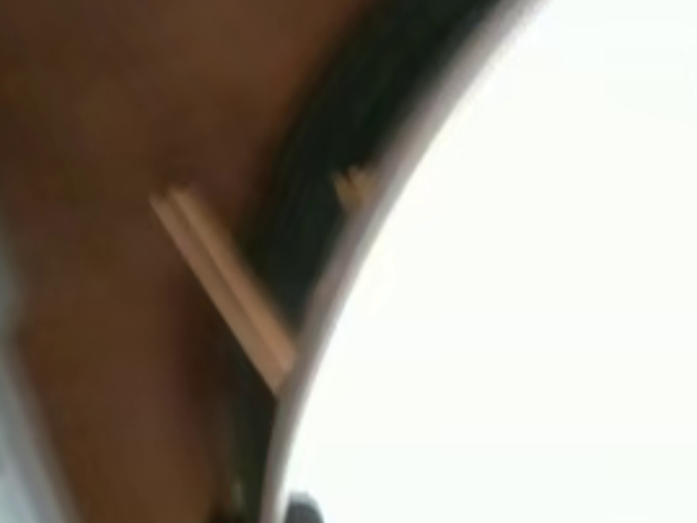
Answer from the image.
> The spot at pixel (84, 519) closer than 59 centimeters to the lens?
Yes.
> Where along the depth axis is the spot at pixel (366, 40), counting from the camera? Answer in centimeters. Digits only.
27.9
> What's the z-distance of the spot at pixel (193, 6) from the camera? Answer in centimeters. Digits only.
27.6
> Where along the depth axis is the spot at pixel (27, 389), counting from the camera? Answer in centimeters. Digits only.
28.4
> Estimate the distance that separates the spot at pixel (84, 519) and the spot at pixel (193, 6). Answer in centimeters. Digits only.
18.2
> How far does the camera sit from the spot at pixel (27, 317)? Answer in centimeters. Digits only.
28.2
